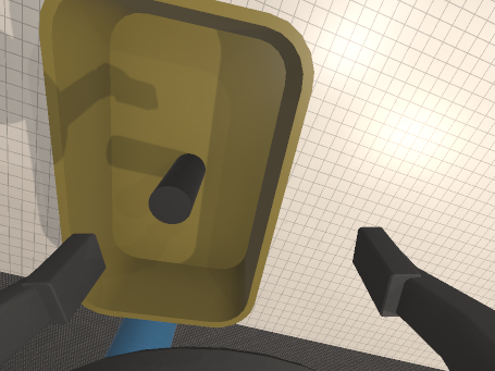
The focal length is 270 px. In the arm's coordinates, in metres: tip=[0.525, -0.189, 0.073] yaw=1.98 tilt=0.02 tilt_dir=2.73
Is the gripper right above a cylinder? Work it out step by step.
Cylinder: pixel (177, 189)
Spot straight below the gripper: (236, 144)
Offset right in the image ≈ -0.042 m
Offset up in the image ≈ -0.010 m
Image right, in the arm's axes = (cos(yaw), sin(yaw)) = (cos(1.98), sin(1.98)) = (-0.398, 0.917)
Image up, in the arm's axes = (-sin(yaw), cos(yaw)) = (-0.917, -0.398)
Move = offset right × image right + offset up × image up = -0.042 × (-0.398, 0.917) + (-0.010) × (-0.917, -0.398) = (0.026, -0.035) m
Target = tip + move = (0.525, -0.189) + (0.026, -0.035) = (0.551, -0.224) m
Length of the move = √(0.026² + (-0.035)²) = 0.044 m
Lined up (within 0.02 m)? 0.044 ≥ 0.02, so no
